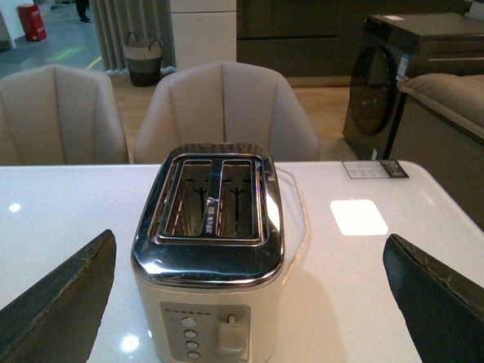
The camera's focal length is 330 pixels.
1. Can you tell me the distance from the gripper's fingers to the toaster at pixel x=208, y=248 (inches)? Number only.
8.4
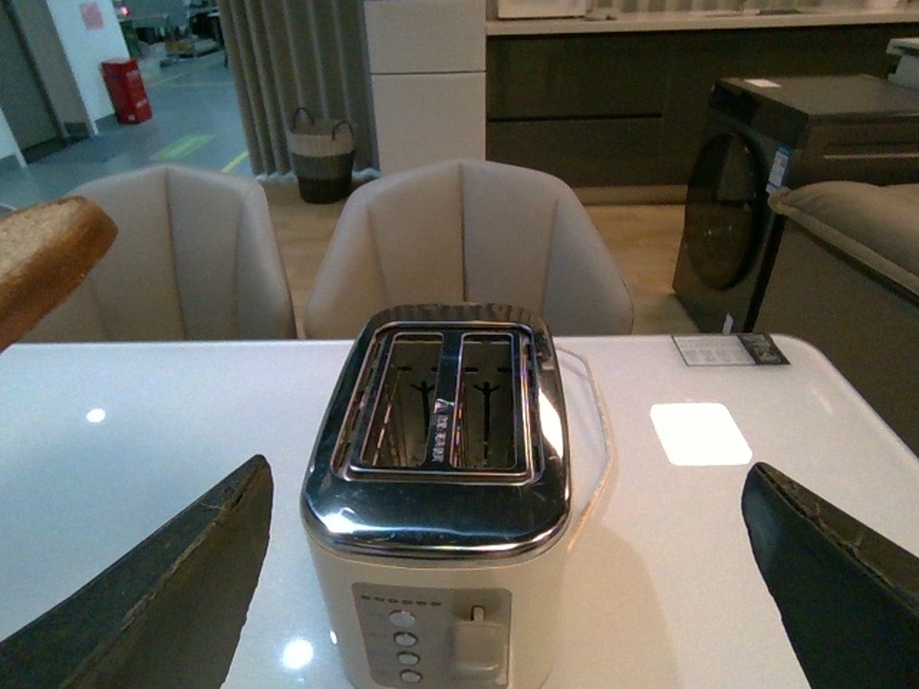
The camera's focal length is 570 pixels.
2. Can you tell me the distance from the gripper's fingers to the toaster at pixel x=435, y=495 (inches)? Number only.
8.3
